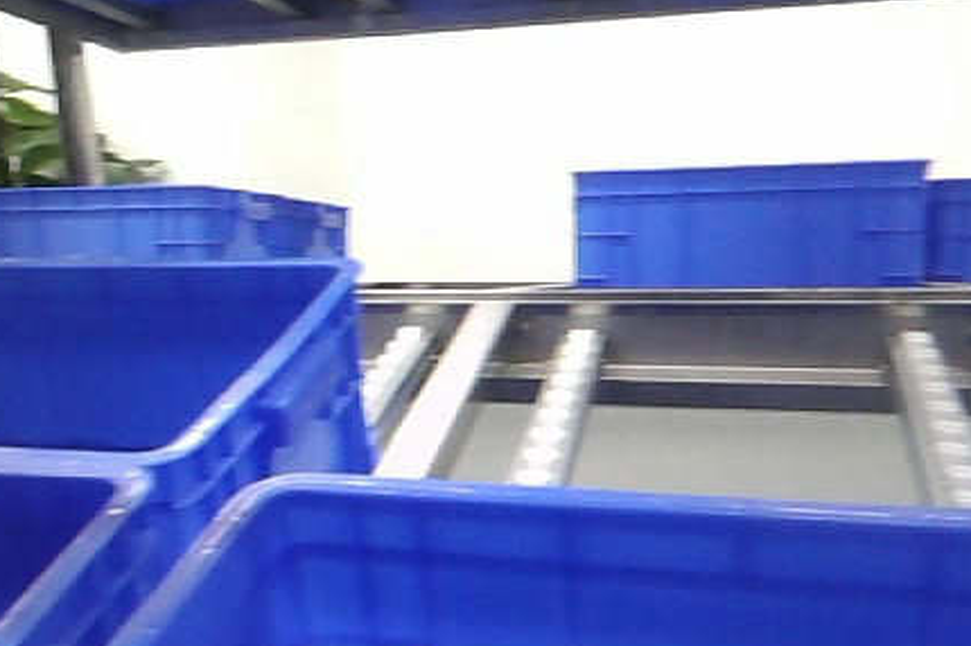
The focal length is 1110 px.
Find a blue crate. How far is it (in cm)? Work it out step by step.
Pixel: (750, 227)
Edge pixels: (576, 224), (924, 224)
Span in the image = 924 − 576 = 348 px
Physical span ≈ 42.2 cm
Distance from the camera = focal length × physical span ÷ span in the image = 1110 × 42.2 ÷ 348 = 134.6 cm
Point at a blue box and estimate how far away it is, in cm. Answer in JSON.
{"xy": [147, 222], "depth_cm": 161.9}
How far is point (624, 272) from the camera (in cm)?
147.5
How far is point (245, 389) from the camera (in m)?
0.607
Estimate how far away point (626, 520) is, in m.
0.455
